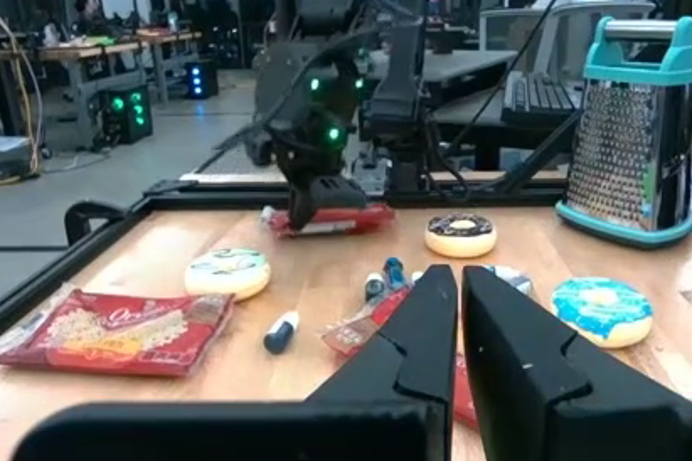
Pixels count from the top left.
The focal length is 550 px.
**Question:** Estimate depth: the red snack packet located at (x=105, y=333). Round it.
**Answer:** Approx. 45 centimetres

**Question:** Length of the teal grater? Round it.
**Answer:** Approx. 25 centimetres

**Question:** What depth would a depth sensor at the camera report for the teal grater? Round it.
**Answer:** Approx. 63 centimetres

